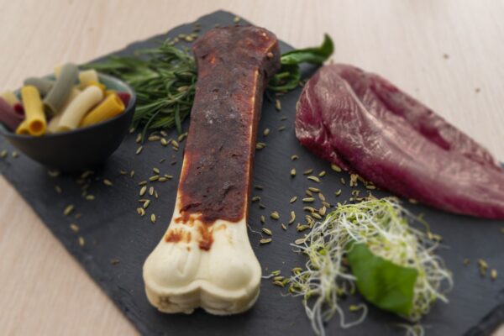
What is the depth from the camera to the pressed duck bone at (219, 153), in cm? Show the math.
Edge pixels: (232, 25), (210, 314)
Actual size across the view ≈ 19.1 cm
Size in pixels = sqrt((232 - 210)^2 + (314 - 25)^2) = 290 px
Focal length ≈ 630 px
Depth = focal length * actual size / size in pixels = 630 * 19.1 / 290 = 41.5 cm
